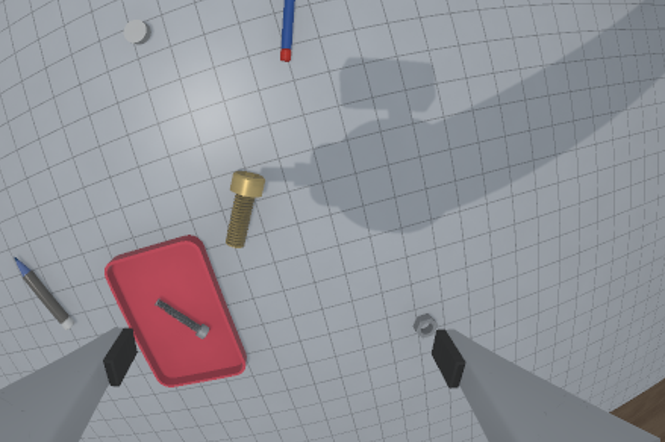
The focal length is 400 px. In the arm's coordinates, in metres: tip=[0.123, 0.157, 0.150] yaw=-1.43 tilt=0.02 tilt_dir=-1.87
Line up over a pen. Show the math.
Pen: pixel (288, 8)
Where the gripper would land: (280, 171)
Offset right in the image: about 0.006 m
Offset up in the image: about 0.124 m
Image right, in the arm's axes = (cos(yaw), sin(yaw)) = (cos(-1.43), sin(-1.43)) = (0.140, -0.990)
Image up, in the arm's axes = (-sin(yaw), cos(yaw)) = (0.990, 0.140)
Move = offset right * image right + offset up * image up = 0.006 * (0.140, -0.990) + 0.124 * (0.990, 0.140) = (0.124, 0.011) m
Target = tip + move = (0.123, 0.157) + (0.124, 0.011) = (0.247, 0.168) m
Length of the move = sqrt(0.124^2 + 0.011^2) = 0.124 m
Lined up before moving (within 0.02 m)? 0.124 >= 0.02, so no
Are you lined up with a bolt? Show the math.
Bolt: pixel (243, 205)
Where the gripper would land: (280, 171)
Offset right in the image: about -0.027 m
Offset up in the image: about -0.021 m
Image right, in the arm's axes = (cos(yaw), sin(yaw)) = (cos(-1.43), sin(-1.43)) = (0.140, -0.990)
Image up, in the arm's axes = (-sin(yaw), cos(yaw)) = (0.990, 0.140)
Move = offset right * image right + offset up * image up = -0.027 * (0.140, -0.990) + (-0.021) * (0.990, 0.140) = (-0.025, 0.024) m
Target = tip + move = (0.123, 0.157) + (-0.025, 0.024) = (0.098, 0.181) m
Length of the move = sqrt((-0.025)^2 + 0.024^2) = 0.035 m
Lined up (within 0.02 m)? 0.035 >= 0.02, so no
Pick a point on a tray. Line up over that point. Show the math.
Tray: pixel (191, 295)
Where the gripper would land: (280, 171)
Offset right in the image: about -0.077 m
Offset up in the image: about -0.105 m
Image right, in the arm's axes = (cos(yaw), sin(yaw)) = (cos(-1.43), sin(-1.43)) = (0.140, -0.990)
Image up, in the arm's axes = (-sin(yaw), cos(yaw)) = (0.990, 0.140)
Move = offset right * image right + offset up * image up = -0.077 * (0.140, -0.990) + (-0.105) * (0.990, 0.140) = (-0.115, 0.062) m
Target = tip + move = (0.123, 0.157) + (-0.115, 0.062) = (0.008, 0.219) m
Length of the move = sqrt((-0.115)^2 + 0.062^2) = 0.131 m
Lined up before moving (within 0.02 m)? 0.131 >= 0.02, so no
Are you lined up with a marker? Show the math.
Marker: pixel (46, 295)
Where the gripper would land: (280, 171)
Offset right in the image: about -0.221 m
Offset up in the image: about -0.108 m
Image right, in the arm's axes = (cos(yaw), sin(yaw)) = (cos(-1.43), sin(-1.43)) = (0.140, -0.990)
Image up, in the arm's axes = (-sin(yaw), cos(yaw)) = (0.990, 0.140)
Move = offset right * image right + offset up * image up = -0.221 * (0.140, -0.990) + (-0.108) * (0.990, 0.140) = (-0.138, 0.204) m
Target = tip + move = (0.123, 0.157) + (-0.138, 0.204) = (-0.015, 0.361) m
Length of the move = sqrt((-0.138)^2 + 0.204^2) = 0.246 m
Lined up (within 0.02 m)? 0.246 >= 0.02, so no
